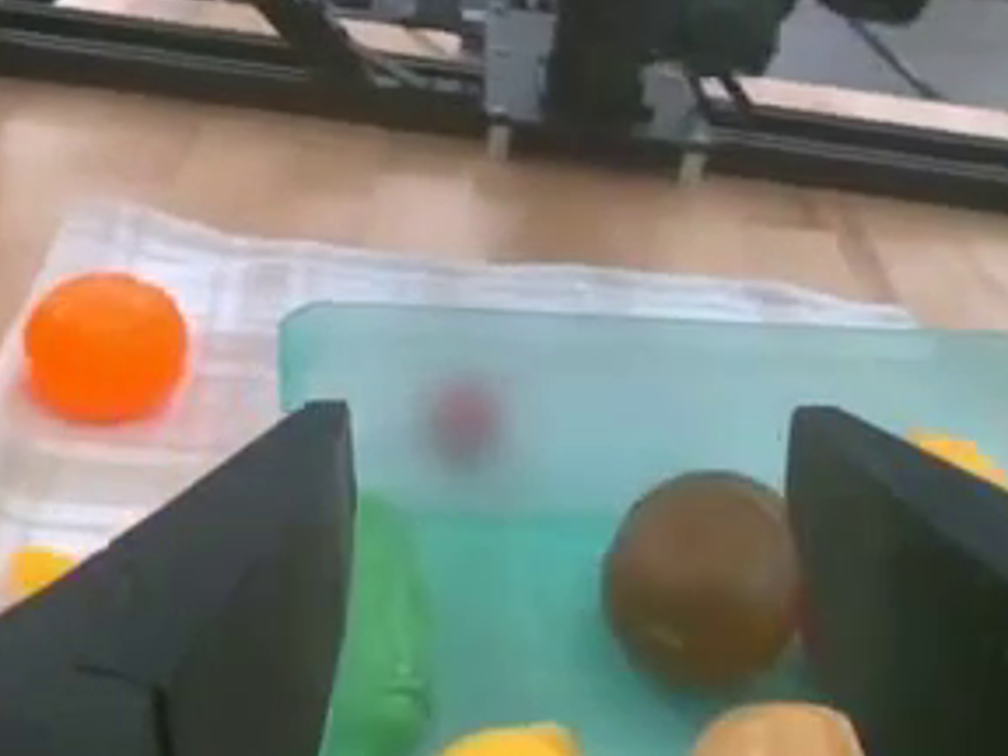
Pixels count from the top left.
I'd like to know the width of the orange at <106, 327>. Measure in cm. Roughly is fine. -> 5 cm
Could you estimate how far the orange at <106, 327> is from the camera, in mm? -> 360 mm
